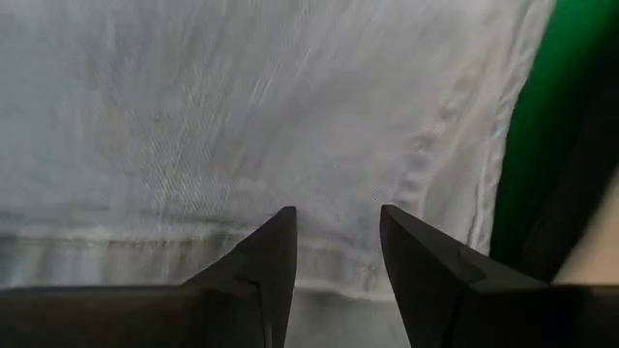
What's the z-distance of the point at 251,161 from the camera? I need it in centimetres. Digits only.
12.7

What's the z-distance of the point at 185,33 from the camera? I need it in centimetres. Digits only.
11.0

What's the z-distance of the point at 174,79 from the camera? I need it in centimetres. Digits only.
11.3

What's the z-distance of the point at 402,104 from the camera? I need it in centimetres. Digits only.
12.8

What's the z-distance of the point at 58,161 from the camera? I need it in centimetres. Digits only.
11.2

What's the z-distance of the point at 304,53 from the camera? I need it in centimetres. Digits only.
11.9

